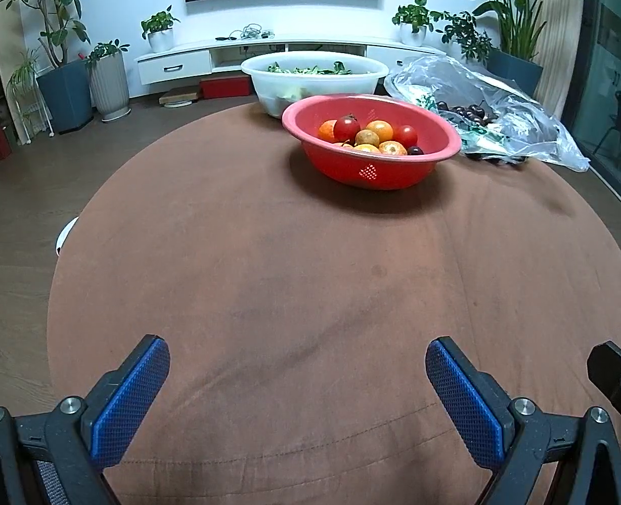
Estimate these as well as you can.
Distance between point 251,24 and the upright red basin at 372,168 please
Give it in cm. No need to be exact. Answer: roughly 215 centimeters
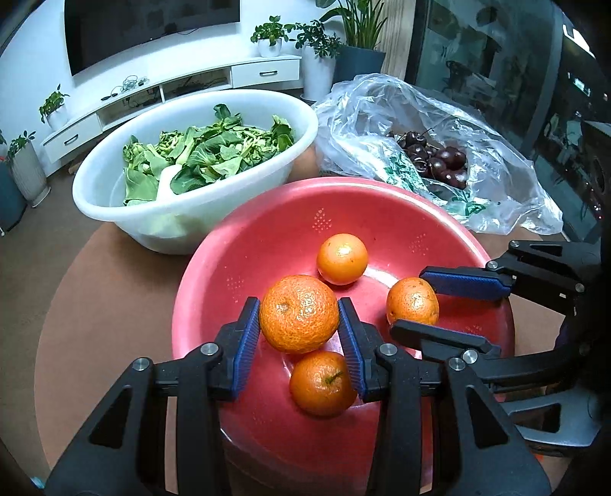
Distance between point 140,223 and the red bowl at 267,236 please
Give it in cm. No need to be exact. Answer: roughly 8 centimeters
